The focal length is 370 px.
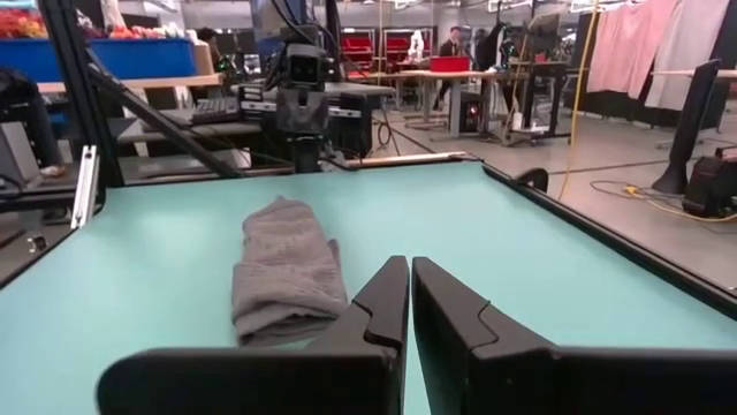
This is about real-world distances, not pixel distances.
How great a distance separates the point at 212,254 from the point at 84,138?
0.40 meters

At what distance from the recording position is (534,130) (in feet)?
14.68

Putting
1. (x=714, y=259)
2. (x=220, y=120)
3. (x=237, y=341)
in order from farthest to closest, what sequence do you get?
1. (x=714, y=259)
2. (x=220, y=120)
3. (x=237, y=341)

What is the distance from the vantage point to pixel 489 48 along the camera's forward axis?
429.4 cm

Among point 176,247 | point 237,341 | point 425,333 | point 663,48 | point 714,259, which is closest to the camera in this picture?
point 425,333

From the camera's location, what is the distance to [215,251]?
0.48 meters

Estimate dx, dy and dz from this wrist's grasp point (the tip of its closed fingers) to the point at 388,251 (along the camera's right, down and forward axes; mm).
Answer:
(12, 36, 370)

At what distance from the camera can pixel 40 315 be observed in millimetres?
369

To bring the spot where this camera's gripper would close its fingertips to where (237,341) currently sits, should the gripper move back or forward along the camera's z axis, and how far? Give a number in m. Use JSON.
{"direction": "forward", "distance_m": 0.219}

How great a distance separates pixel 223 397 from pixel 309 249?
0.39m

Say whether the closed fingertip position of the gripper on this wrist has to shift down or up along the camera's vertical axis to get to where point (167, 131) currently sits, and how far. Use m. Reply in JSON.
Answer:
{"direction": "up", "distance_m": 0.168}

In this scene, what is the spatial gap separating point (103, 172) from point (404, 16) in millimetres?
4518

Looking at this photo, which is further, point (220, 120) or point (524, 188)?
point (220, 120)

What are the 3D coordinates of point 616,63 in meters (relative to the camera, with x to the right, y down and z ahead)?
(2.891, -1.708, 4.330)

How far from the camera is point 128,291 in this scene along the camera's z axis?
405 millimetres

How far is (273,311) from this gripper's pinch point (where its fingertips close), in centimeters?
25.3

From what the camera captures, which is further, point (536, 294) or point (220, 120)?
point (220, 120)

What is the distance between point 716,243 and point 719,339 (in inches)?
109.36

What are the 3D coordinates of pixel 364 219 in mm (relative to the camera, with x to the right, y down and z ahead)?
(-10, 16, 579)

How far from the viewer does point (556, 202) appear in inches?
23.94

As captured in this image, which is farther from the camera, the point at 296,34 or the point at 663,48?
the point at 663,48

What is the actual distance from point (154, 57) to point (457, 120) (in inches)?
130.73

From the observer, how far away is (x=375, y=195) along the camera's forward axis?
67.8 cm

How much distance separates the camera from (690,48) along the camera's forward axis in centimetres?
367.7

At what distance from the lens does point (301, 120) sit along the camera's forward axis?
0.53 m

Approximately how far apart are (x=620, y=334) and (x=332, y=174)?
1.953ft

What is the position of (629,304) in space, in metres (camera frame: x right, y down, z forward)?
(0.261, 0.096, 0.372)
